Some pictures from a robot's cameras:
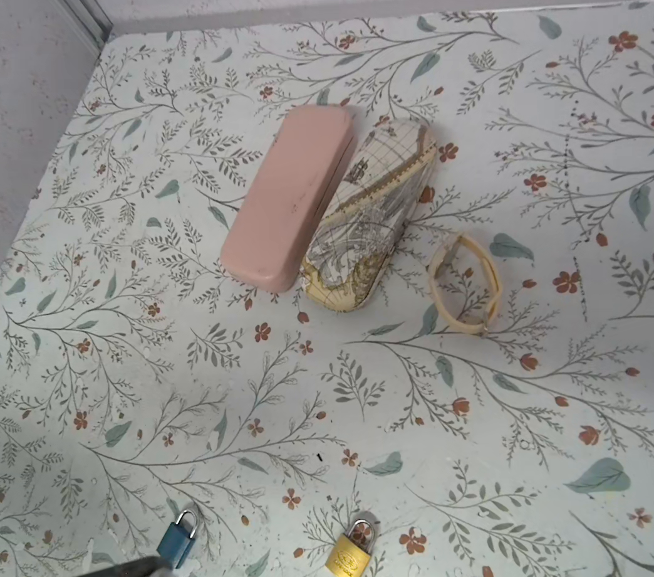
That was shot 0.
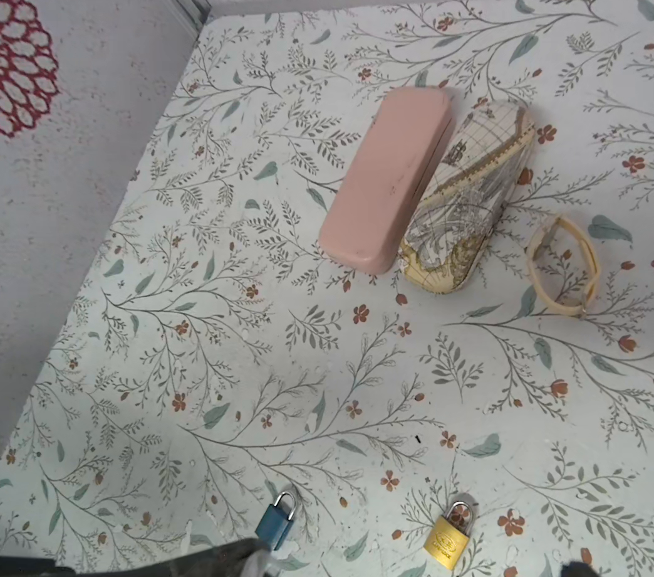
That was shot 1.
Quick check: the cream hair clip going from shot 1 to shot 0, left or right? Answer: left
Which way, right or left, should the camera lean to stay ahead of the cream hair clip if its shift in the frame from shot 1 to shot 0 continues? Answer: left
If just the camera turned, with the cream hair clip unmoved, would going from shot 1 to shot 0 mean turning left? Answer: no
